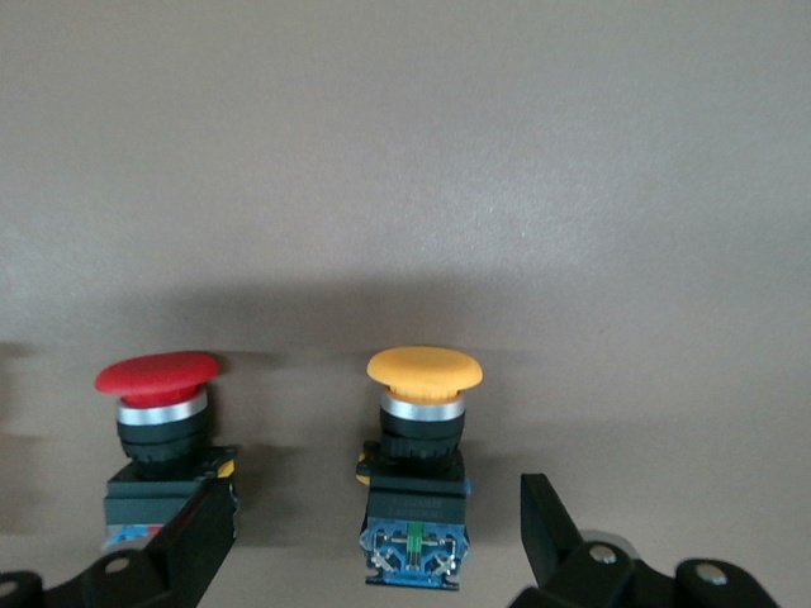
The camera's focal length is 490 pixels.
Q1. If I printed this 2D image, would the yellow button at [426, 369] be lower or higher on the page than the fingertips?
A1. higher

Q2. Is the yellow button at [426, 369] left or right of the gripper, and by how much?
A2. 0.017 m right

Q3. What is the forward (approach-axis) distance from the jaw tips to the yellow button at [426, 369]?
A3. roughly 0.005 m

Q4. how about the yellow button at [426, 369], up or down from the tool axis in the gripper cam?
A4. up

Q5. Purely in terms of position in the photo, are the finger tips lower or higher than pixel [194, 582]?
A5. higher

